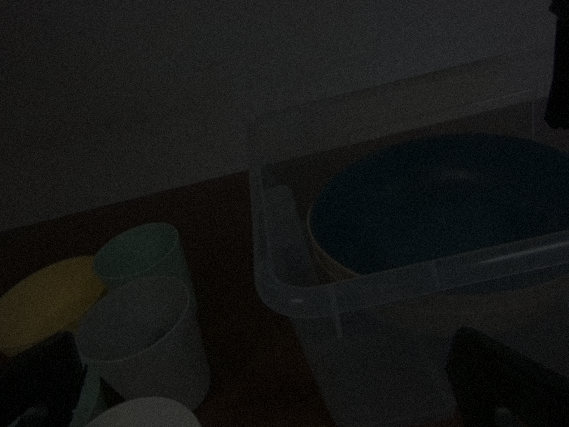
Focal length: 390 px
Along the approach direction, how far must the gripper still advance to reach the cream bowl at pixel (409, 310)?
Roughly 2.9 inches.
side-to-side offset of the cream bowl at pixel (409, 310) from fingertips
My estimate is 2.6 inches right.
